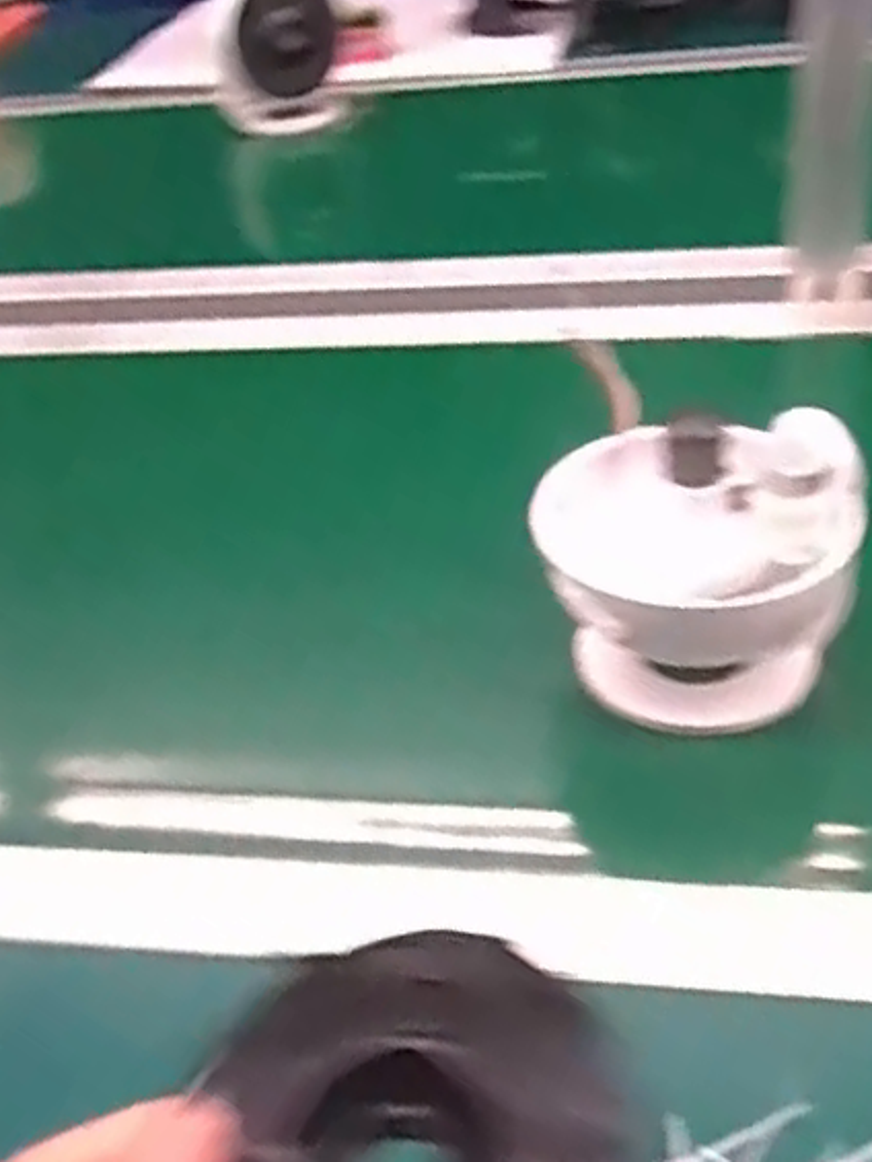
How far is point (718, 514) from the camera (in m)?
0.47
